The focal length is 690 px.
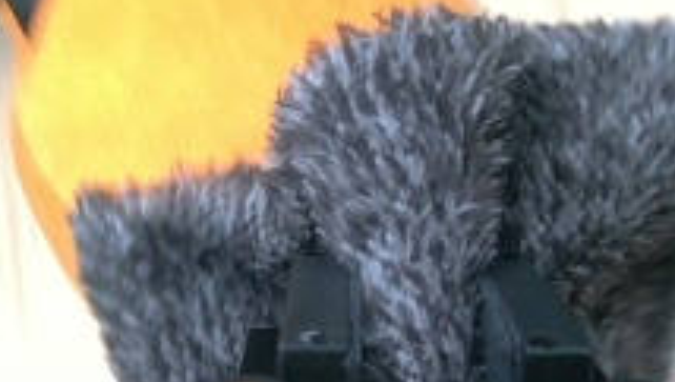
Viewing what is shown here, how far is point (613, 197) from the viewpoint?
88mm

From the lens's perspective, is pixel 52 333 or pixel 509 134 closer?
pixel 509 134

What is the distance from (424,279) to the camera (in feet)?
0.269

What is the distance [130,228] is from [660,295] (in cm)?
7.3

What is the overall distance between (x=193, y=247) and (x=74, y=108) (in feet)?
0.194

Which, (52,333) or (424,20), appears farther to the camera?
(52,333)

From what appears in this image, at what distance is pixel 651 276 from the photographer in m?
0.093

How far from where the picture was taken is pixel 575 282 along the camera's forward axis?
0.299 ft

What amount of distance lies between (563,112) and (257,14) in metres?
0.072

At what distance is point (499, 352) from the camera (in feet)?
0.250

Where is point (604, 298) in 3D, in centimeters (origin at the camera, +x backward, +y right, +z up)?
(-9.3, 3.7, -1.5)

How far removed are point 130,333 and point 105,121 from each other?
5.6 cm

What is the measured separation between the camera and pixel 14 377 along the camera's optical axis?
204mm

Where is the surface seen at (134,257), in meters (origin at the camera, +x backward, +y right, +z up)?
(-0.090, -0.027, -0.009)

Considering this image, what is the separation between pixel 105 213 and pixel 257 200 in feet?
0.065

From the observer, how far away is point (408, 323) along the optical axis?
0.081 metres

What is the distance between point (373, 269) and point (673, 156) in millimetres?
40

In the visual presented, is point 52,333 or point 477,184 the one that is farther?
point 52,333

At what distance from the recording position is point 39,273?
0.230m

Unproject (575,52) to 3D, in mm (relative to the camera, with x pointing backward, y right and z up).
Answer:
(-90, 31, 18)

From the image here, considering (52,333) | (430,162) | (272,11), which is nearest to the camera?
(430,162)

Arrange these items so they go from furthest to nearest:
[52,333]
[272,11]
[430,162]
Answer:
[52,333]
[272,11]
[430,162]

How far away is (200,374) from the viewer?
8.9cm
